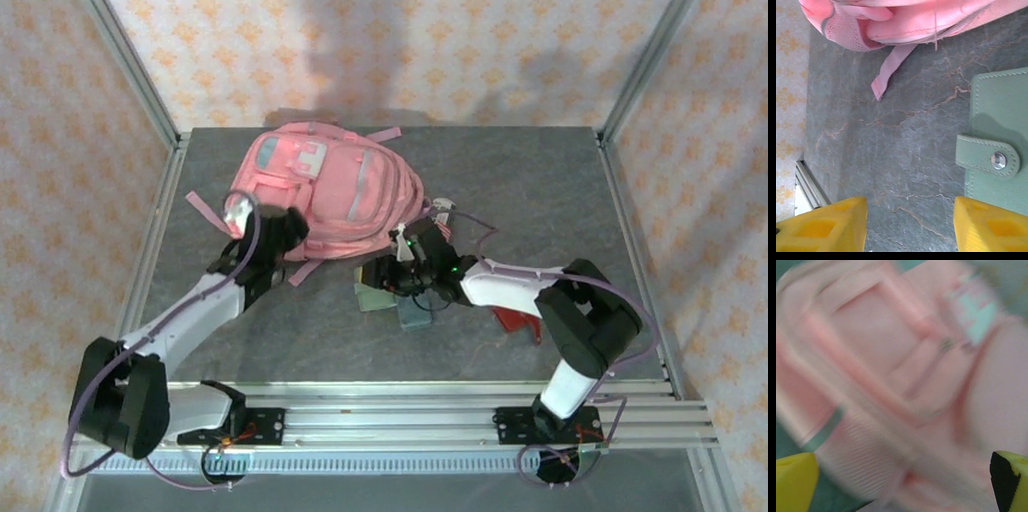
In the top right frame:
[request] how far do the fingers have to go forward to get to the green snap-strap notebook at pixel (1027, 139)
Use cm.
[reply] 4.3
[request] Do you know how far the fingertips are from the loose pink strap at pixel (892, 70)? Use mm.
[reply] 166
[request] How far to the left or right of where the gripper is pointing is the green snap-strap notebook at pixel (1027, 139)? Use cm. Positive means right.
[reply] +7.1
